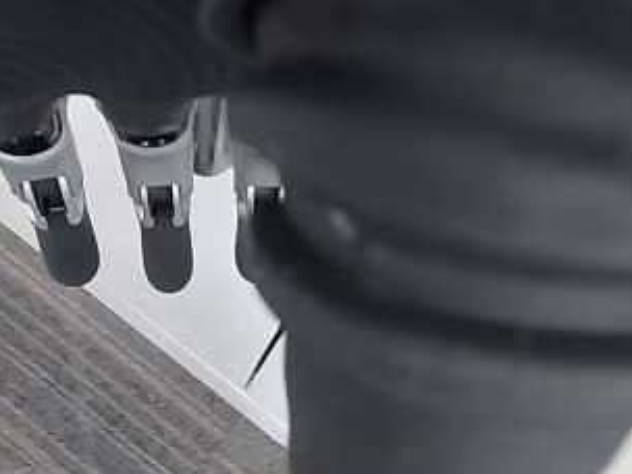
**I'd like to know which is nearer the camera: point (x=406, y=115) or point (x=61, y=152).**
point (x=406, y=115)

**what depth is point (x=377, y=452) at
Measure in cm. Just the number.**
7.3

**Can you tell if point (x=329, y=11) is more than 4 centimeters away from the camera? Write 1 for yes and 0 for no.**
1

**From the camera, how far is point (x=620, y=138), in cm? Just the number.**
6.1

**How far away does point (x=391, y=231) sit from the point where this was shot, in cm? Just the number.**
6.4

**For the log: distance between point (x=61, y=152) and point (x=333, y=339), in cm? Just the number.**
11.0

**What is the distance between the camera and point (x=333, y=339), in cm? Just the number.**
7.2

